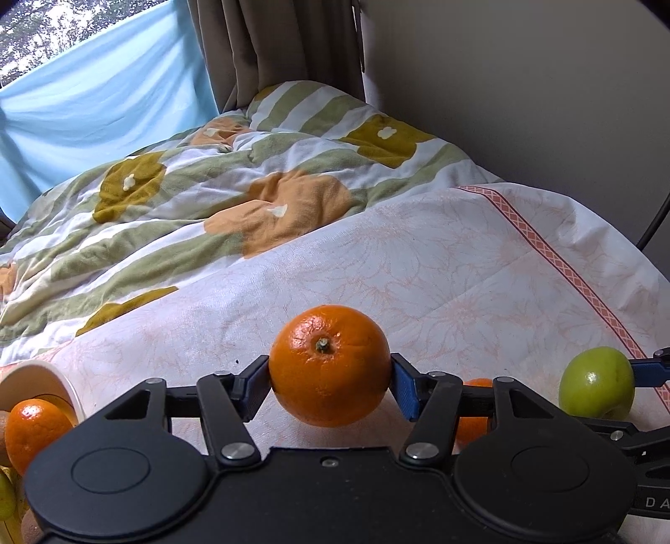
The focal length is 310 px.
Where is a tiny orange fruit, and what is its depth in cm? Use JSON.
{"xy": [331, 355], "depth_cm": 12.1}
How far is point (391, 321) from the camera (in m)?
0.204
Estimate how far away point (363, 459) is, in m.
0.062
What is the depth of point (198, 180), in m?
0.626
